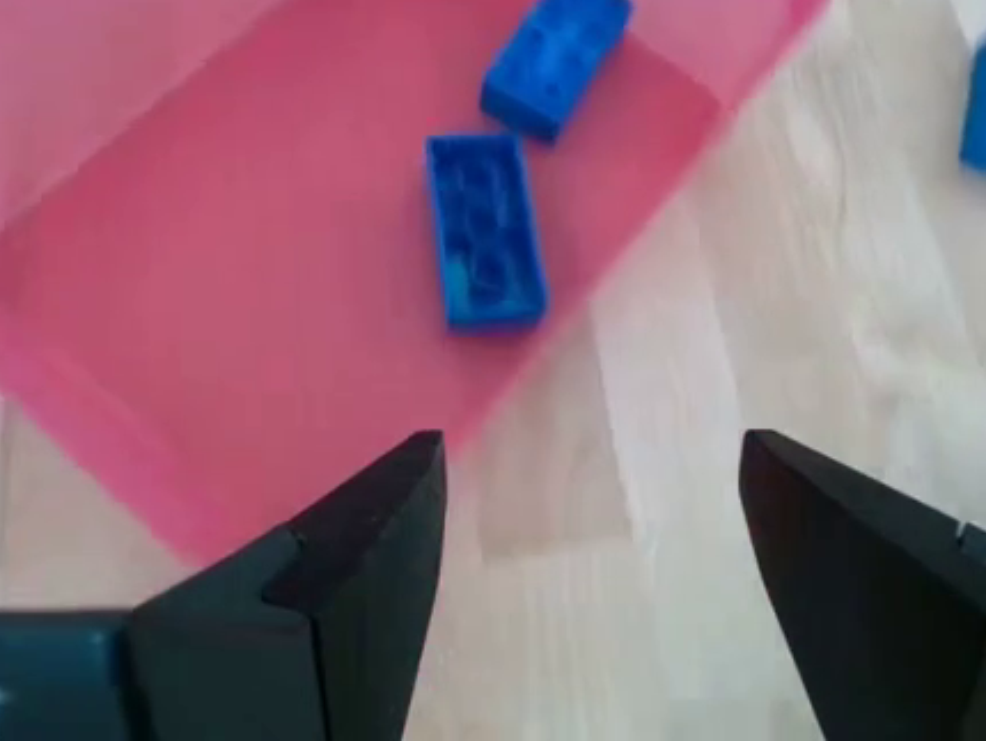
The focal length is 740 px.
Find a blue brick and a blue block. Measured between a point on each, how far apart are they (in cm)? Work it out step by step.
Blue brick: at (496, 290), depth: about 23.3 cm
Blue block: at (572, 30), depth: about 27.3 cm
Offset across the image: about 10.1 cm
Depth offset = 27.3 - 23.3 = 4.0 cm
Distance = sqrt(offset across the image^2 + depth offset^2) = sqrt(10.1^2 + 4.0^2) = 10.9 cm
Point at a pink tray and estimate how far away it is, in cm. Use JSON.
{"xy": [108, 168], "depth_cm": 25.7}
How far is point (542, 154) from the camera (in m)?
0.277
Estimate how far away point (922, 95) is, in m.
0.305
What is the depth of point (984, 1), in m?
0.326
